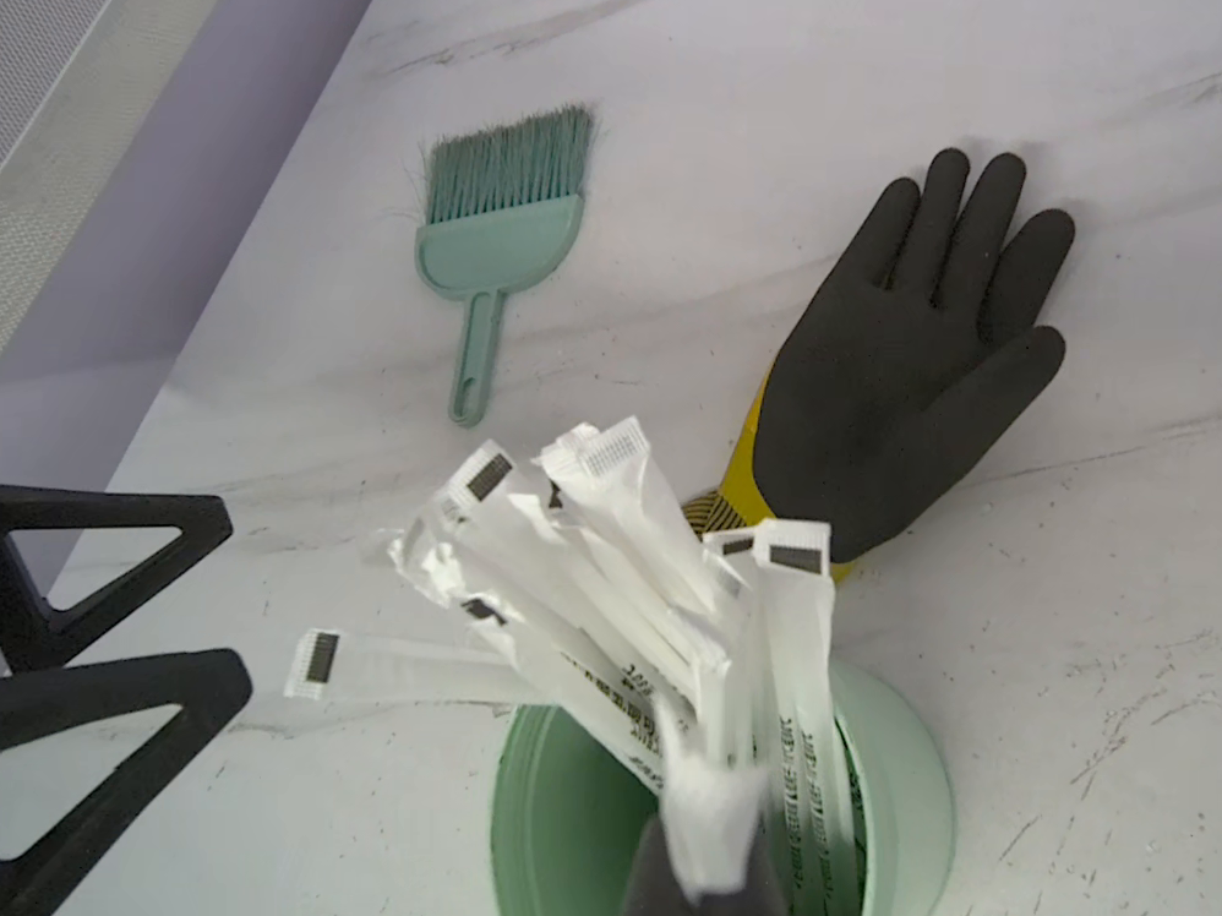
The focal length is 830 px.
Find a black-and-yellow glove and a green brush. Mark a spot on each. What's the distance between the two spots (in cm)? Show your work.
Black-and-yellow glove: pixel (916, 359), depth ≈ 36.5 cm
Green brush: pixel (507, 175), depth ≈ 52.2 cm
Offset in the image plane ≈ 24.4 cm
Depth offset = 52.2 - 36.5 = 15.7 cm
Distance = √(offset in the image plane² + depth offset²) = √(24.4² + 15.7²) = 29.0 cm
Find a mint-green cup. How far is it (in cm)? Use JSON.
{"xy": [573, 808], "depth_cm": 24.3}
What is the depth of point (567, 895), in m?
0.227
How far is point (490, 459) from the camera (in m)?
0.183
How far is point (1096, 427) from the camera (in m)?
0.346
